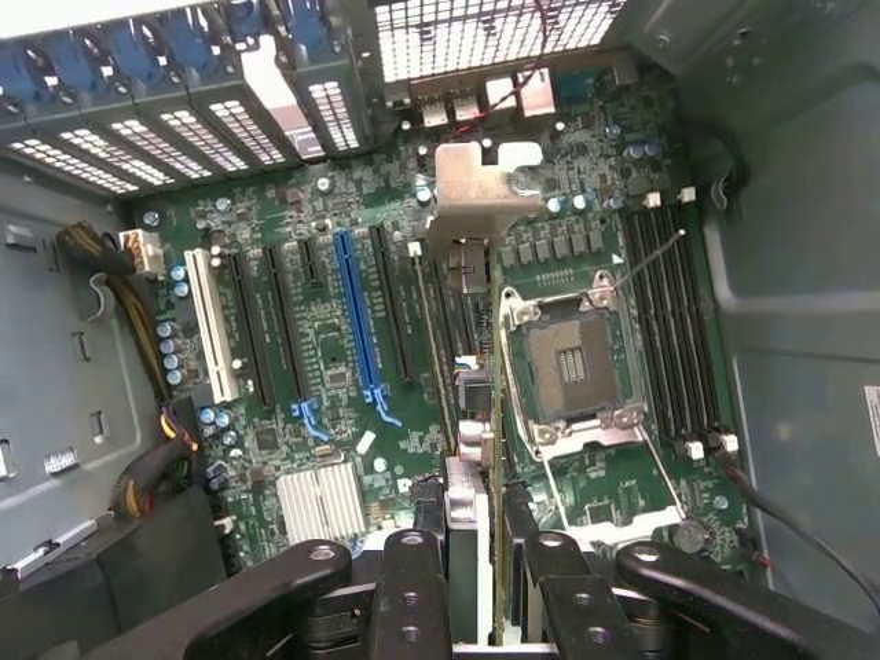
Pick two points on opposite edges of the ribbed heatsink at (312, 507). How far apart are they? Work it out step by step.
Physical size ≈ 4.5 cm
Edge pixels: (282, 513), (359, 498)
Apparent size = √((359 - 282)² + (513 - 498)²) = 78 px
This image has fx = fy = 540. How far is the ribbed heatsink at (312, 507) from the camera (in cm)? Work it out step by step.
Distance from the camera = focal length × physical size / apparent size = 540 × 4.5 / 78 = 31.2 cm
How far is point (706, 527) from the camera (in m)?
0.32
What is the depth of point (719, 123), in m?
0.28
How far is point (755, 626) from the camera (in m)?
0.09
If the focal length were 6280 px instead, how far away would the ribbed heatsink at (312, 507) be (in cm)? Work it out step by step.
Distance from the camera = focal length × physical size / apparent size = 6280 × 4.5 / 78 = 362.3 cm
